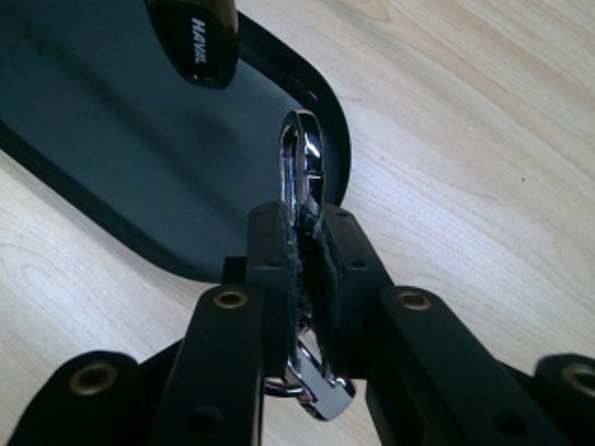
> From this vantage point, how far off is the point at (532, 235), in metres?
0.277
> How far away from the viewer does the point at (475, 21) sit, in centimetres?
29.5
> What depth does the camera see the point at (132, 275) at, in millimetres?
251
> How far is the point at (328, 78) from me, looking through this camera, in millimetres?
280
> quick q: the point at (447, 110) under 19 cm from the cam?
no
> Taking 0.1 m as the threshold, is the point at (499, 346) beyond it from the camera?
yes
